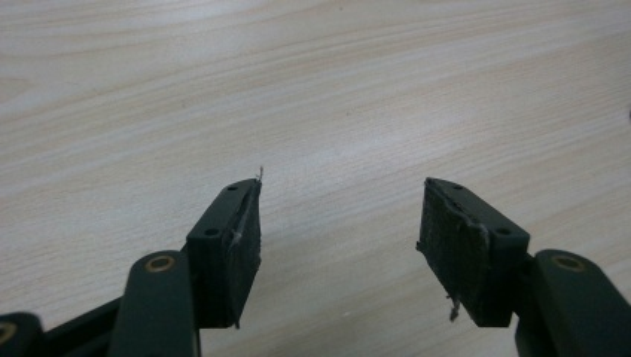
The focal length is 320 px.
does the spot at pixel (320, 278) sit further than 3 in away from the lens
Yes
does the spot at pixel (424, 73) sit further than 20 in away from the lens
No
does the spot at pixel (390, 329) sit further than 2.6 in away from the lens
Yes
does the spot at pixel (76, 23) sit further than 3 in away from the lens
Yes
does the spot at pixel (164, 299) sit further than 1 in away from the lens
Yes
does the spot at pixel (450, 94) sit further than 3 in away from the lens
Yes
